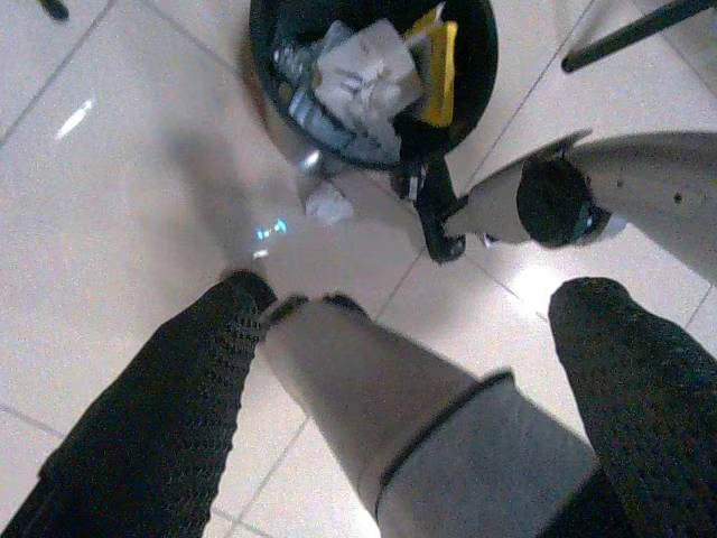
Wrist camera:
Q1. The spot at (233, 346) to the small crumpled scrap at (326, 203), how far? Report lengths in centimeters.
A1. 57 cm

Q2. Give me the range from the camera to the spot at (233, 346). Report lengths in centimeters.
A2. 9 cm

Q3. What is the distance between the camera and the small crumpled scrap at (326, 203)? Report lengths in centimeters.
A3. 65 cm

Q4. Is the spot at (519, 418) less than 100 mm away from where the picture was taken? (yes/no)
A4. no

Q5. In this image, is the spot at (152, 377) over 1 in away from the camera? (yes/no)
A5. yes

